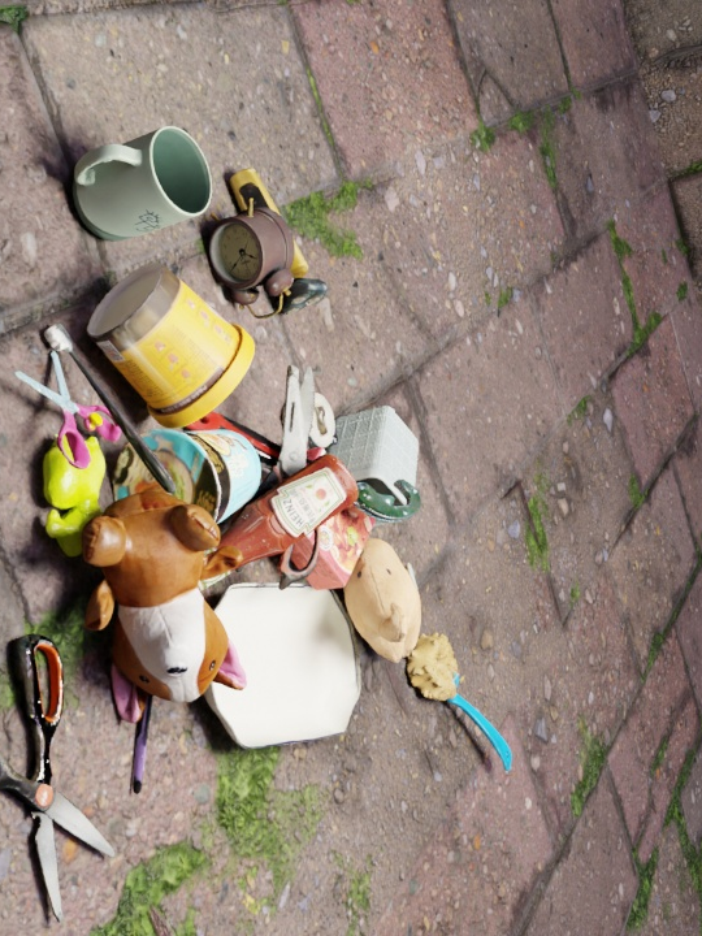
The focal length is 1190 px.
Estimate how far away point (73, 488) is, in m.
1.004
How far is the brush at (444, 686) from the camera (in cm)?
152.0
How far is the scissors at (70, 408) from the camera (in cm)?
101.2
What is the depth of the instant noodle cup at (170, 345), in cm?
109.0
